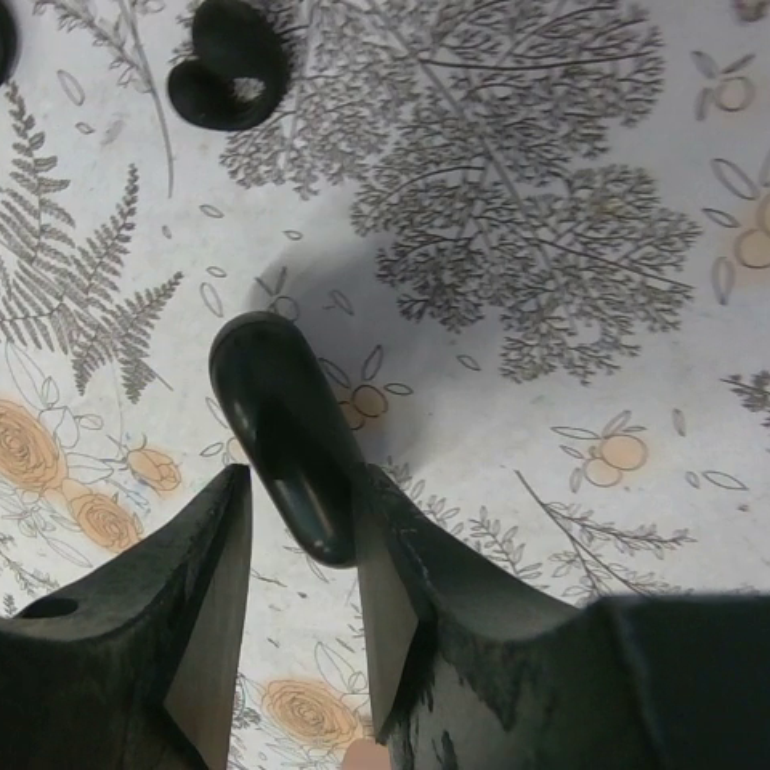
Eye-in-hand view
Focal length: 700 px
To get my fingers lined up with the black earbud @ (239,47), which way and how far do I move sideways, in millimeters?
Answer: It's 12 mm left.
